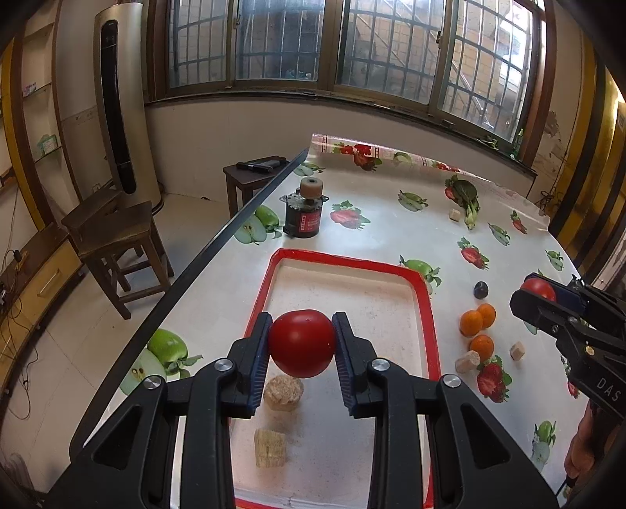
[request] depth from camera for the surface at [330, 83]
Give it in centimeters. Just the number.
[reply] 113.0
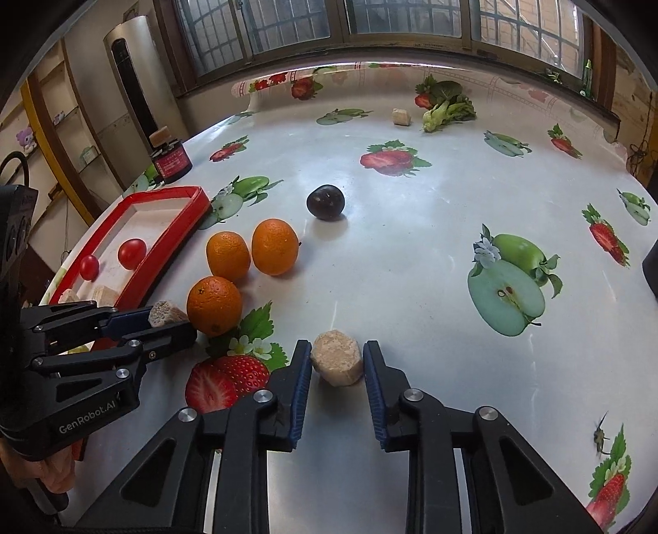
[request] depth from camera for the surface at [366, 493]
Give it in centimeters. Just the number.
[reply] 8.7
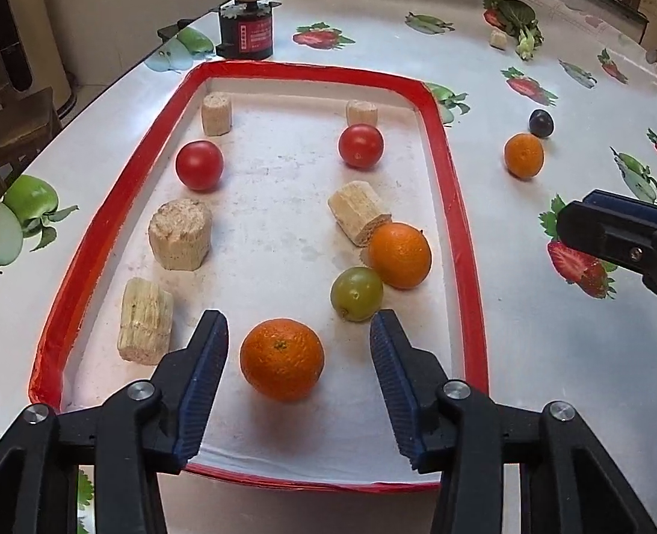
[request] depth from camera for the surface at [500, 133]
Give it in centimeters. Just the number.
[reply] 30.3
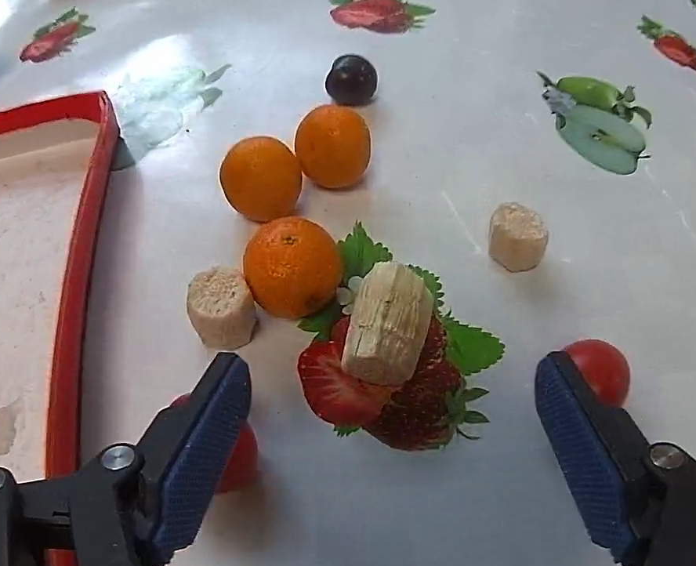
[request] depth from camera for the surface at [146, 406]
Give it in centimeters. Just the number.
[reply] 16.3
